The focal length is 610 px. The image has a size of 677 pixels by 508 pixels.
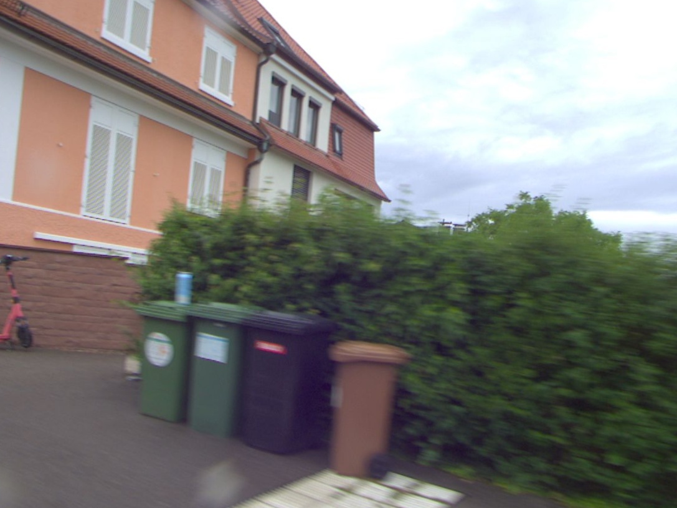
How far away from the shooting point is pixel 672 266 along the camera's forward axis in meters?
4.56

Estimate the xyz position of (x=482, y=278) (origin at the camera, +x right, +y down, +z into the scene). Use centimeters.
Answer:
(112, 19, 477)

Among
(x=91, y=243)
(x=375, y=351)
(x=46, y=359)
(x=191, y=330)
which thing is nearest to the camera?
(x=375, y=351)

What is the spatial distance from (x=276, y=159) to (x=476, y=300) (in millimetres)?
15570

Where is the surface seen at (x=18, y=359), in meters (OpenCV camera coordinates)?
(-3.95, 1.26, 7.55)

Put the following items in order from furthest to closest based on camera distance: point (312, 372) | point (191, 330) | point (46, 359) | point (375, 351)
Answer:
point (46, 359), point (191, 330), point (312, 372), point (375, 351)

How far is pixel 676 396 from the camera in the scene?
4409mm

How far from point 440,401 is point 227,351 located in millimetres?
1770

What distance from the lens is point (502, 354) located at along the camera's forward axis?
476 centimetres

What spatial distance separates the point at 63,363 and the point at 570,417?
594 centimetres

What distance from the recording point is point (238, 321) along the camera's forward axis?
16.1 feet

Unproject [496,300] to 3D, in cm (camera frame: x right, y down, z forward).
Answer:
(122, 35, 473)

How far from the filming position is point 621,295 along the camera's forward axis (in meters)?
4.52

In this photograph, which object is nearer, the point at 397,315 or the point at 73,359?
the point at 397,315

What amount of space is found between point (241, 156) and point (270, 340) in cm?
1488

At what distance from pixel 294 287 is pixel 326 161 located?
17526 millimetres

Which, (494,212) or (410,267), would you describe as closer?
(410,267)

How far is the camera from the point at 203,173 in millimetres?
17504

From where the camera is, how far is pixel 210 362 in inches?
200

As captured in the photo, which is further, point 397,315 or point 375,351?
point 397,315

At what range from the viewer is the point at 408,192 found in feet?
17.2

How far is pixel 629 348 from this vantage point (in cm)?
476

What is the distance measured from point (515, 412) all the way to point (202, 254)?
3.42 metres
